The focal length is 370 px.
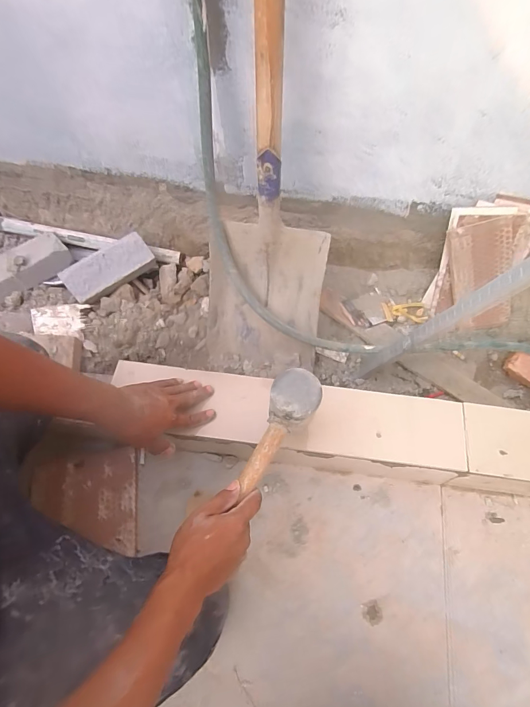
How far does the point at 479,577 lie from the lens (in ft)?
1.74

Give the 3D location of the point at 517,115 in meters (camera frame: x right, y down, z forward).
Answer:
(0.392, -0.361, 0.593)

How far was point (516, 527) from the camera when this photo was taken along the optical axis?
1.872ft

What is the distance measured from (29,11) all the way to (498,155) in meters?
0.75

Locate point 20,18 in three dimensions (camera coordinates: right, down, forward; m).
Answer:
(-0.356, -0.486, 0.625)

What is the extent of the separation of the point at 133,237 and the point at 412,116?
0.61 meters

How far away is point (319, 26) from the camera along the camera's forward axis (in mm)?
567

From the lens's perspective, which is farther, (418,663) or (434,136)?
(434,136)

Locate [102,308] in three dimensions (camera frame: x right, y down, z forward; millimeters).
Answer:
(-368, -94, 877)

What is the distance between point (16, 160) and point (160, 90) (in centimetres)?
37.5

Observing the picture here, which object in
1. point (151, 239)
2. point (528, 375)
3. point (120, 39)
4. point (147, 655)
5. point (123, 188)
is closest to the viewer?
point (147, 655)

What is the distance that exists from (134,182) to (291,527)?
765 mm

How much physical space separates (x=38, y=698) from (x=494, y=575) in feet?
2.02

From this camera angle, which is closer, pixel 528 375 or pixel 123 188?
pixel 528 375

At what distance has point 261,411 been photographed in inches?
23.47

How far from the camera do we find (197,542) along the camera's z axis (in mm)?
370

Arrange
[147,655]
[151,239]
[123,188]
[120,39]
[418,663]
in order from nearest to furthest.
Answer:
[147,655] → [418,663] → [120,39] → [123,188] → [151,239]

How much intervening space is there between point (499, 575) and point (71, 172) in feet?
3.65

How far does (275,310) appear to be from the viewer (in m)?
0.79

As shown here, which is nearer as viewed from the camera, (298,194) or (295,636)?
(295,636)

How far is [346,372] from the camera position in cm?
80.8

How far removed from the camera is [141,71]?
2.184ft

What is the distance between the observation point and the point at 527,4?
1.631 ft
